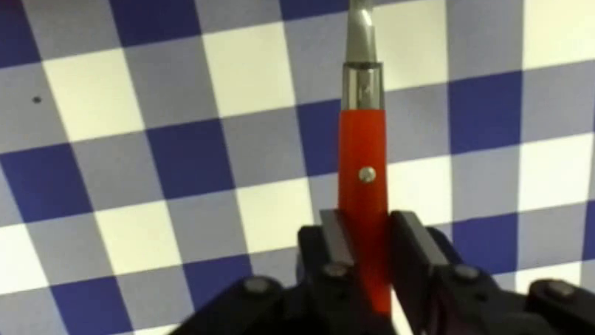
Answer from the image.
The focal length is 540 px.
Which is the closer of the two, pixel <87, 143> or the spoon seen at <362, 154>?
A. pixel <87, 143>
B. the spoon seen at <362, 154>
B

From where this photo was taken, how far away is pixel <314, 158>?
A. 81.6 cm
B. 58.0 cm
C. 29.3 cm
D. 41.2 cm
C

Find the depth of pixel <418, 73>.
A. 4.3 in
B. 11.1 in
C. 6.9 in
B

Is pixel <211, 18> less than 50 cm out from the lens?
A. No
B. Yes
B

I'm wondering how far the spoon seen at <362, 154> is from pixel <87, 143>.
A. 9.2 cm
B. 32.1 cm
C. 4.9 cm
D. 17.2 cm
D

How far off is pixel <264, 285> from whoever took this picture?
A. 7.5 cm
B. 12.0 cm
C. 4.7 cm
B

